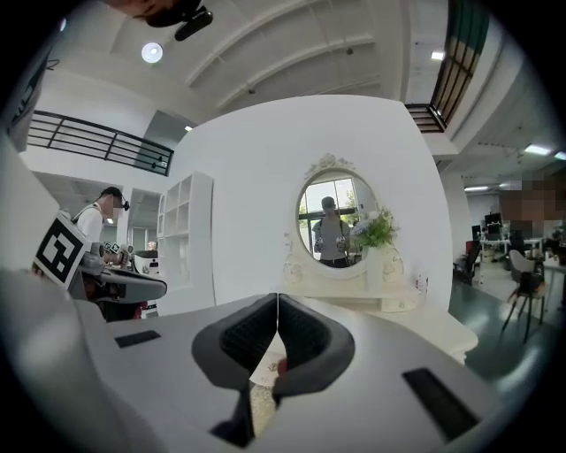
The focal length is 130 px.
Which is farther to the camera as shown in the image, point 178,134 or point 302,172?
point 178,134

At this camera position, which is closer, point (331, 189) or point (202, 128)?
point (331, 189)

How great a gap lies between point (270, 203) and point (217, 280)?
31.91 inches

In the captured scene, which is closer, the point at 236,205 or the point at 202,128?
the point at 236,205

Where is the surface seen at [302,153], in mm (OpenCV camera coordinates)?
(132, -478, 780)

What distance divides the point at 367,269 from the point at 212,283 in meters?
1.25

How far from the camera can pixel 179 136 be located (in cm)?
282.5

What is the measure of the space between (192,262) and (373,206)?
136.6 centimetres

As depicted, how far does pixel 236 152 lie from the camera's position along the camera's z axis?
3.480ft

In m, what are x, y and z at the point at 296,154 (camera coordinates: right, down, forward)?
(0.099, -0.479, 0.795)

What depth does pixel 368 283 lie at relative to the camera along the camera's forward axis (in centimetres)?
54.5

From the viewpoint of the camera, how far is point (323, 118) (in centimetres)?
72.8

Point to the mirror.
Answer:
[334,219]

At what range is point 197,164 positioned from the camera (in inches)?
54.51

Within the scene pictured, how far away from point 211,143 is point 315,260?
1.63 meters

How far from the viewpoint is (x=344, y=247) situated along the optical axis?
0.66 meters

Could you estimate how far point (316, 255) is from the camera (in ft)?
2.37

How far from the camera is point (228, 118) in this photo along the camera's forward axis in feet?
3.93
